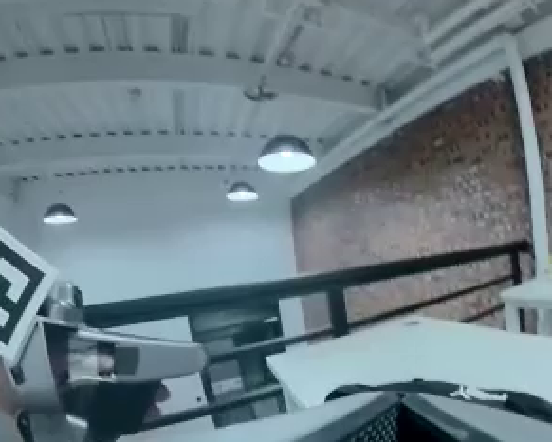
[request] depth of the surface at 376,232
I need it in cm.
[reply] The depth is 347 cm.
[request] depth of the surface at 496,251
I need it in cm.
[reply] The depth is 138 cm.
[request] depth of the surface at 380,304
I need it in cm.
[reply] The depth is 342 cm.
[request] depth of the table at 458,349
I need it in cm.
[reply] The depth is 59 cm.
